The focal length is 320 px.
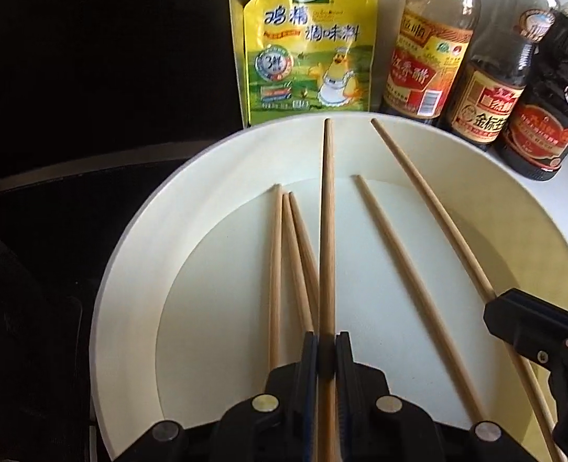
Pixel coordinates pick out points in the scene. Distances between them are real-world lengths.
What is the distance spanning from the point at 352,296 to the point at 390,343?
3.9 cm

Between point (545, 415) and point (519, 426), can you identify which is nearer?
point (545, 415)

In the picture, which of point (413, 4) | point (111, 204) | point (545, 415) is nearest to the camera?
point (545, 415)

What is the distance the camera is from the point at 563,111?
0.684 ft

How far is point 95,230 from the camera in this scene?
0.856ft

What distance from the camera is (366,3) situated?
239 millimetres

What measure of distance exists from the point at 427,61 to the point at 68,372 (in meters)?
0.382

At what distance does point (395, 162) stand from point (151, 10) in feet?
0.734

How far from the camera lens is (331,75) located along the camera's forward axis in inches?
11.20

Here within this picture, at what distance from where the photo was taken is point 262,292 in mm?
200

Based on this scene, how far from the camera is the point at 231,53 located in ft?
0.741

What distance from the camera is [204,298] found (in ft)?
0.654

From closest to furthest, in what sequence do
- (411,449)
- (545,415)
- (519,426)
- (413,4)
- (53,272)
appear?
(411,449) → (545,415) → (519,426) → (413,4) → (53,272)

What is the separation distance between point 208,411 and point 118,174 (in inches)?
9.63

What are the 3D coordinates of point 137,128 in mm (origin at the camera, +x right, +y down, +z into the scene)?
(-145, -102, 281)

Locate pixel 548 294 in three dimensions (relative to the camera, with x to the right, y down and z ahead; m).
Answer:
(0.182, 0.041, 0.164)

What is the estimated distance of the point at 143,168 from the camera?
11.69 inches

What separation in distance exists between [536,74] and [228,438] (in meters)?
0.366

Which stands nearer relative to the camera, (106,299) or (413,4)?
(106,299)

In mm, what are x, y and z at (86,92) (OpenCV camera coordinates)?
(-187, -131, 238)

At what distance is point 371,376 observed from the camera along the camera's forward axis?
8.5cm

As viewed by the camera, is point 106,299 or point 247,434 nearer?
point 247,434

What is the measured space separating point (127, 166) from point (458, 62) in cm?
32.9
